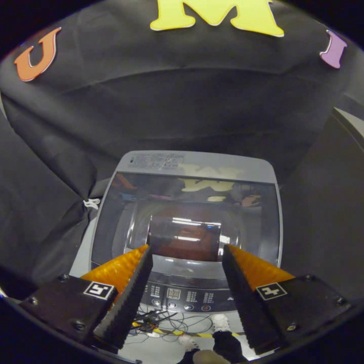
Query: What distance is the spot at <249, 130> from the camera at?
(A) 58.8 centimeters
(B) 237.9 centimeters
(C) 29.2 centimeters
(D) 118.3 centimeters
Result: (A)
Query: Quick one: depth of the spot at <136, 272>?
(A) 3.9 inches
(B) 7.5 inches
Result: (A)
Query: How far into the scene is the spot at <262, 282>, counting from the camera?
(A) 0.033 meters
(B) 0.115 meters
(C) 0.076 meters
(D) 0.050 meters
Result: (C)
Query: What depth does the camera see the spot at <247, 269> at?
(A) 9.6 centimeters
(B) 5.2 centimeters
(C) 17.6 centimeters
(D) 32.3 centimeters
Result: (A)
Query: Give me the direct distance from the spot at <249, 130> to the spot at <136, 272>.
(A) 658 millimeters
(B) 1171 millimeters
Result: (A)
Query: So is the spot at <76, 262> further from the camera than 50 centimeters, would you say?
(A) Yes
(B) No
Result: (A)
